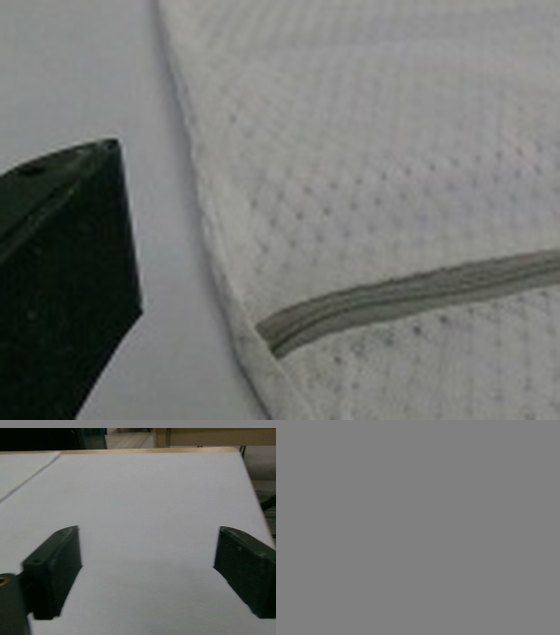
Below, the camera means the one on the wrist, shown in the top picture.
(1) please estimate depth for the bag seen at <502, 53>
Roughly is fine.
Solution: Roughly 28 cm.
(2) What's the distance from my viewpoint to the spot at <523, 1>? Roughly is fine.
Solution: Depth: 30 cm.
(3) Given the spot at <311, 342> and the spot at <321, 112>, return the one closer to the camera.
Solution: the spot at <311, 342>
(4) The spot at <189, 123> from the spot at <311, 342>, distance? Roughly is fine.
Solution: Estimated: 9 cm.
(5) Kindly provide the distance between the bag seen at <502, 53> and the spot at <523, 1>. Roughly is fine.
Solution: The distance is about 4 cm.
(6) I'd like the distance from the camera to the spot at <120, 67>. Roughly is fine.
Solution: Somewhere near 27 cm.
